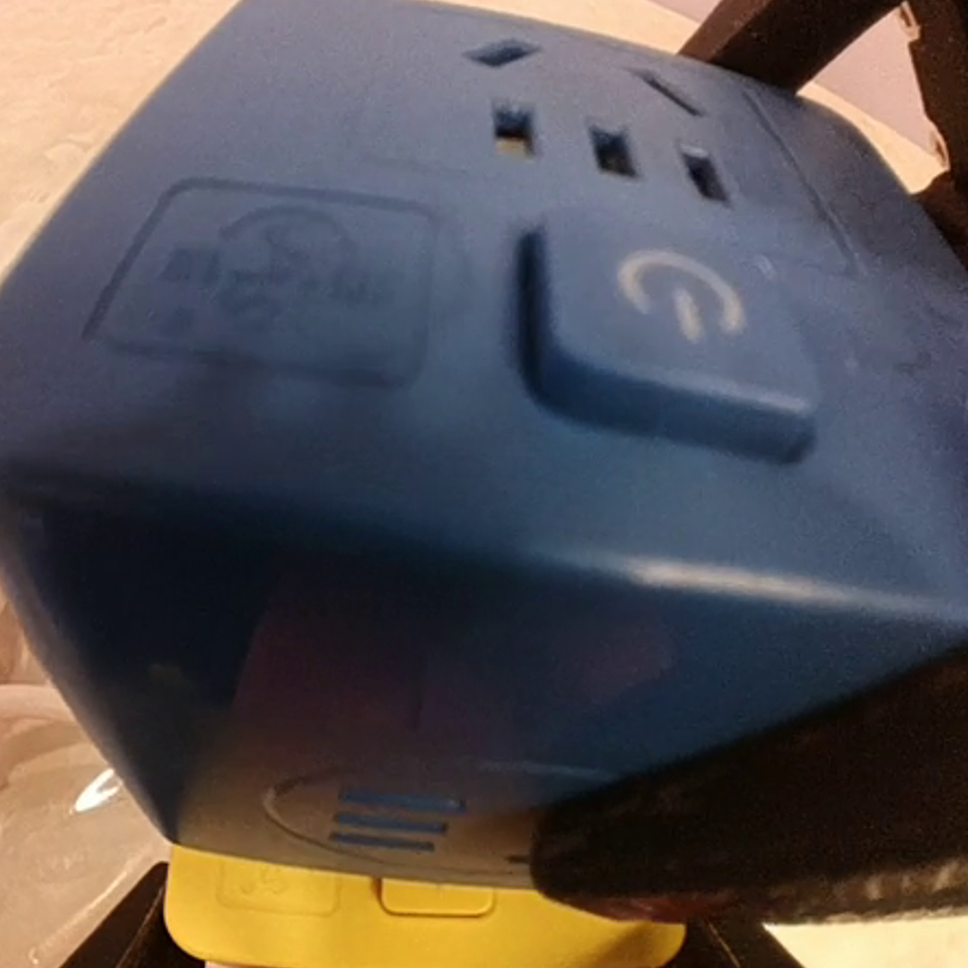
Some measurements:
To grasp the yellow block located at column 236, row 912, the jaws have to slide left.
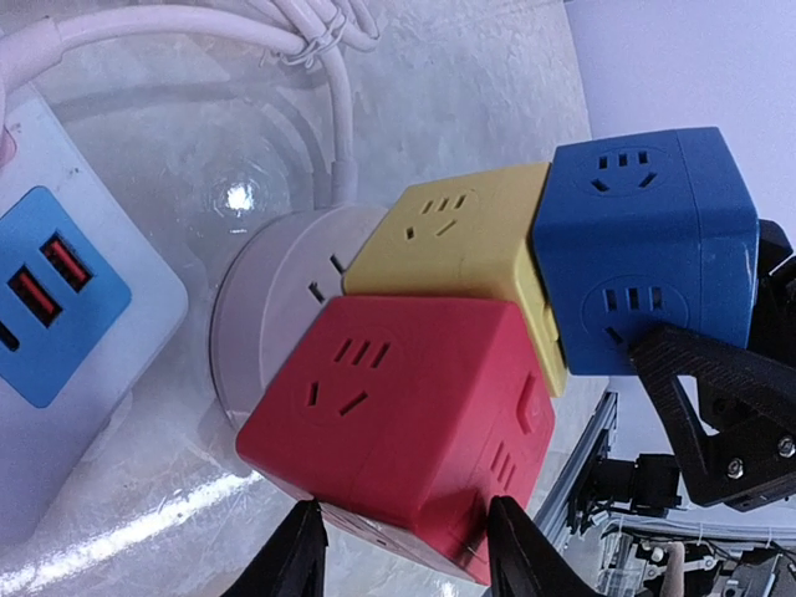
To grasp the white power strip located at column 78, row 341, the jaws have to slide left.
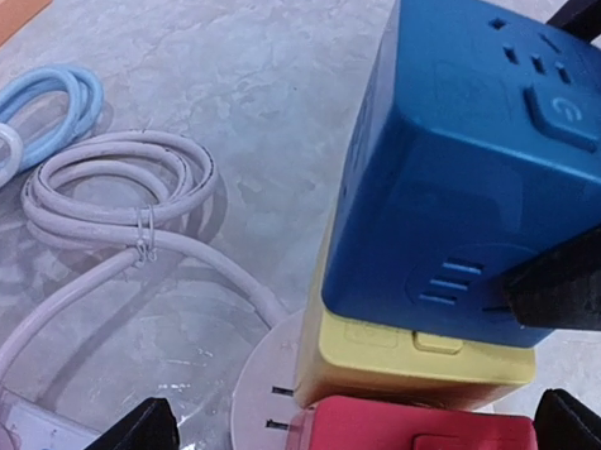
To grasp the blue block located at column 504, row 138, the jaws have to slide right.
